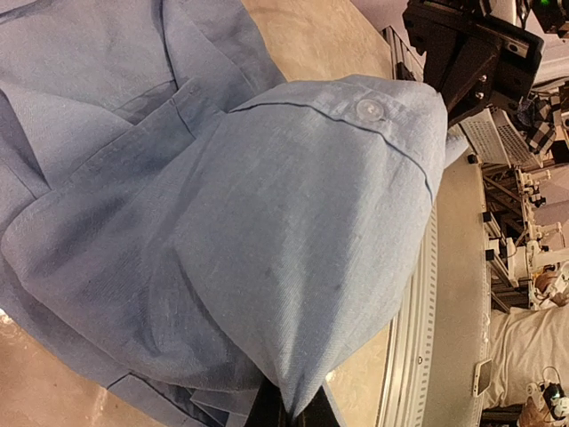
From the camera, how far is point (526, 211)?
2574 millimeters
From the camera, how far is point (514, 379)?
753 millimeters
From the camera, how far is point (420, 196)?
109 millimeters
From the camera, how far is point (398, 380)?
328 millimeters
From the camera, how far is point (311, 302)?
91 millimeters
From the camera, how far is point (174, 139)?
182 millimeters
